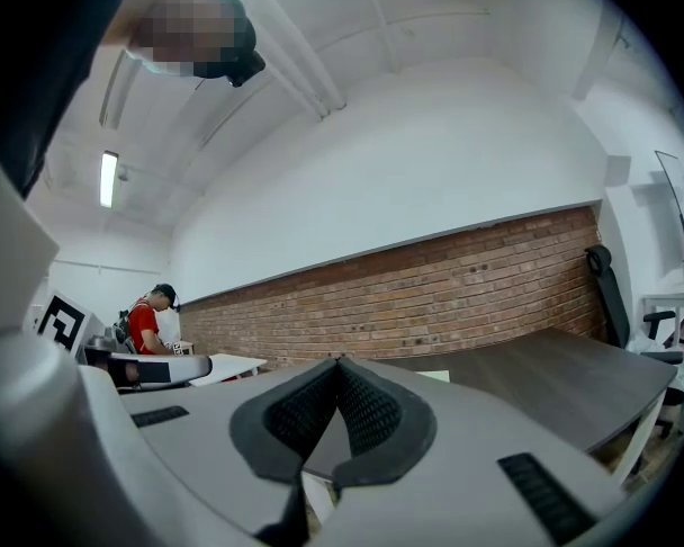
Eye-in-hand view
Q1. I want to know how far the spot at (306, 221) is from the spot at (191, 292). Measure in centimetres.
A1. roughly 223.5 centimetres

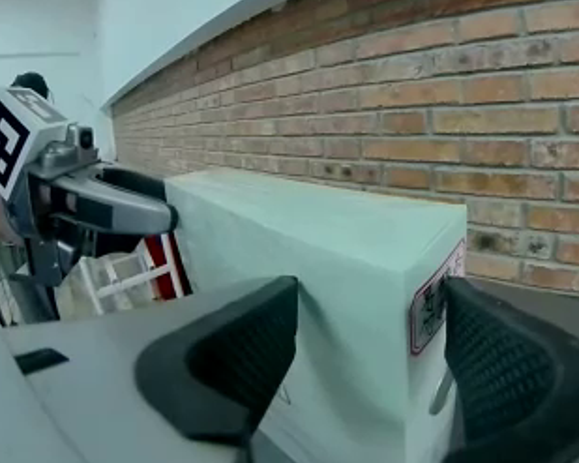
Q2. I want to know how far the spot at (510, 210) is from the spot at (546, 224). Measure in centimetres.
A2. roughly 6.9 centimetres

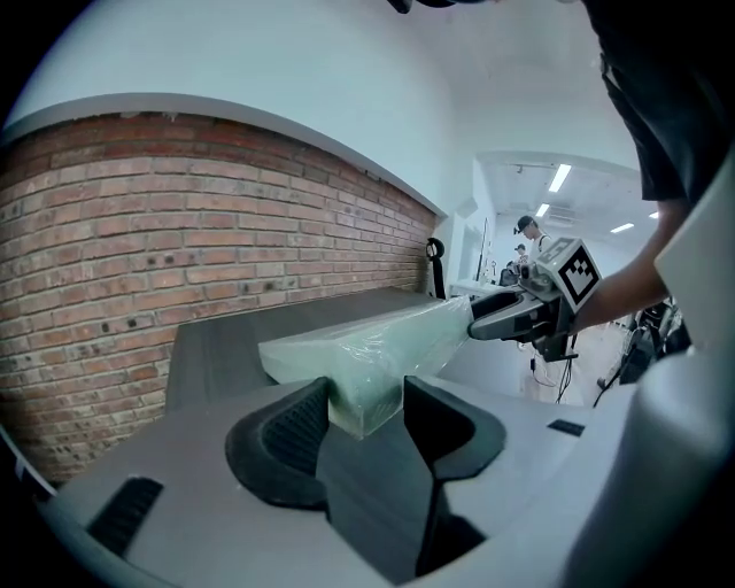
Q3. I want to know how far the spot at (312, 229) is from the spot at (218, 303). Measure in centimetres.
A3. roughly 47.3 centimetres

